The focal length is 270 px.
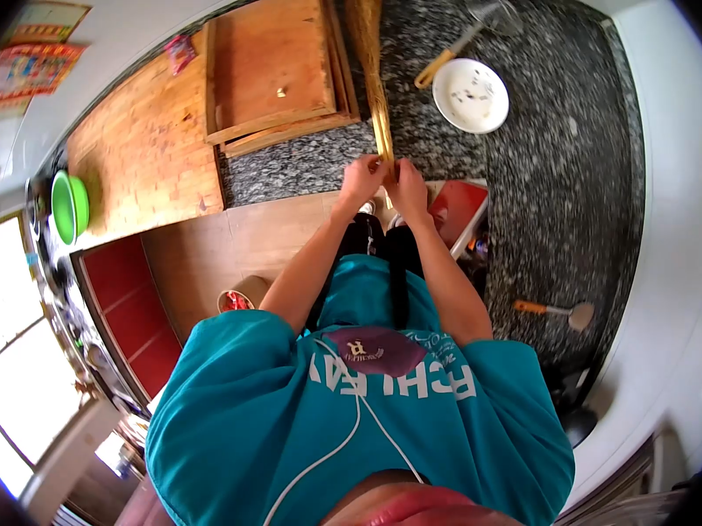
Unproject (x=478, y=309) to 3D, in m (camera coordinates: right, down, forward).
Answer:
(0.190, 0.070, 0.364)

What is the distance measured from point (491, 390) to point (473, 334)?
0.366 ft

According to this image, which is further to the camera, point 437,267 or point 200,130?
point 200,130

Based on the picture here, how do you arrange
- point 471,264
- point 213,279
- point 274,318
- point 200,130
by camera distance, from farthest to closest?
point 213,279, point 471,264, point 200,130, point 274,318

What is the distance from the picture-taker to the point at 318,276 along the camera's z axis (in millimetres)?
425

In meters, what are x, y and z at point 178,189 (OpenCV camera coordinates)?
(-0.495, -0.208, 0.636)

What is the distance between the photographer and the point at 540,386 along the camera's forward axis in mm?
246

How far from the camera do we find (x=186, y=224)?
4.697 feet

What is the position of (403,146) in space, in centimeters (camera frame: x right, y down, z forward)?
(11.9, -26.2, 55.9)

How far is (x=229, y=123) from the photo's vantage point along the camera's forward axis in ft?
1.639

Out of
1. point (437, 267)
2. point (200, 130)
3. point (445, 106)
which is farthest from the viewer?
point (200, 130)

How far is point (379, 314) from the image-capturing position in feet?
1.455

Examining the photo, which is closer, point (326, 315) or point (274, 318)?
point (274, 318)

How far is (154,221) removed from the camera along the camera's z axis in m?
0.677

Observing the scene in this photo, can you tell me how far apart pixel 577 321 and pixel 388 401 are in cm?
80.1

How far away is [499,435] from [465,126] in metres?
0.585

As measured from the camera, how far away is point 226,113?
1.611 ft

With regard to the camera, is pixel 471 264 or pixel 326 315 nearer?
pixel 326 315

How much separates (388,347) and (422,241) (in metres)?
0.216

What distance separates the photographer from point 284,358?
0.308 m

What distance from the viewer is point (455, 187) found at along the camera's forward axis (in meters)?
1.244

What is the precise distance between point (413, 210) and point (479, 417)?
0.366m

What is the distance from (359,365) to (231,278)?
1.487 metres
